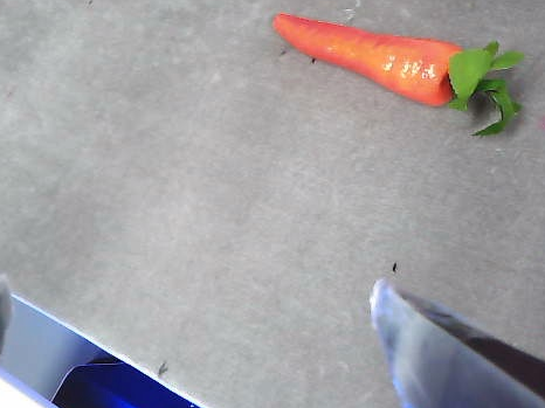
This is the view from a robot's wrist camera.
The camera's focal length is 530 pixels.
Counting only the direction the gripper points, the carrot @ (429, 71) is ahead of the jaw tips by 22cm.
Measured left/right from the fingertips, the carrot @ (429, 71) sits 15cm to the right.
